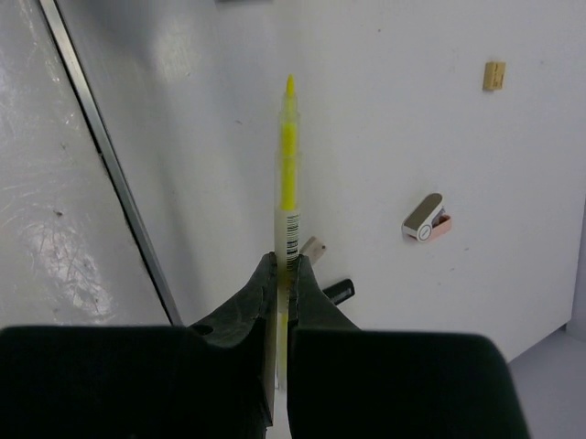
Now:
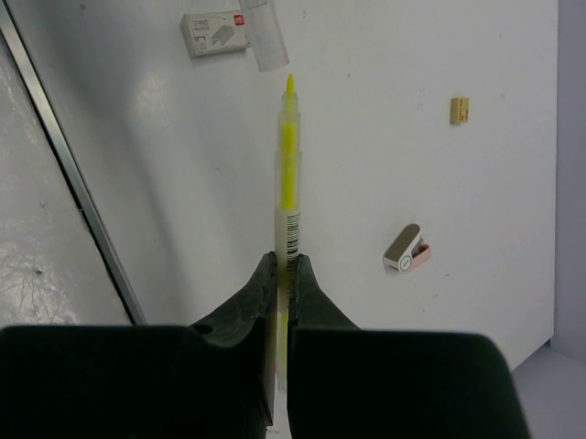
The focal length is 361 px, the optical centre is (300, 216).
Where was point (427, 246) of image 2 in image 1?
[448, 217]
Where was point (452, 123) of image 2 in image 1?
[485, 89]
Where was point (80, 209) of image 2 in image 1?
[99, 154]
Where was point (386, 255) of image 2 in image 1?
[406, 223]
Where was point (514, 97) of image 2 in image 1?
[554, 65]
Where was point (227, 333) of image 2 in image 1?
on the gripper
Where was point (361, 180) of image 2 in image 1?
[384, 144]
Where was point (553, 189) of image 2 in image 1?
out of view
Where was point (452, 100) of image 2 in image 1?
[487, 64]
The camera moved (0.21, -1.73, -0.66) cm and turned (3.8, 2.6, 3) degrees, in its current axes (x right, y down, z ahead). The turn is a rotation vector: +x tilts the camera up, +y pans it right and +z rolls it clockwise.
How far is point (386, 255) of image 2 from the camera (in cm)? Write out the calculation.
In image 1: (406, 223)
Lens distortion: small
Corrected for the turn = (406, 223) rotated by (-3.8, -2.6, -3) degrees = (390, 242)
Shift in y = 242 − 255 = -13 px
Pixels from centre = 242 − 216 = 26 px
Depth = (focal length × move down − pixels from centre × move ahead) ÷ shift = (361 × (-1.73) − 26 × (-0.66)) ÷ (-13) = (-624.53 − (-17.16)) ÷ (-13) = -607.37 ÷ (-13) = 46.7 cm
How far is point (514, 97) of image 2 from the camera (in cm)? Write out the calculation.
In image 1: (554, 65)
Lens distortion: small
Corrected for the turn = (554, 65) rotated by (-3.8, -2.6, -3) degrees = (517, 84)
Shift in y = 84 − 97 = -13 px
Pixels from centre = 84 − 216 = -132 px
Depth = (focal length × move down − pixels from centre × move ahead) ÷ shift = (361 × (-1.73) − (-132) × (-0.66)) ÷ (-13) = (-624.53 − 87.12) ÷ (-13) = -711.65 ÷ (-13) = 54.7 cm
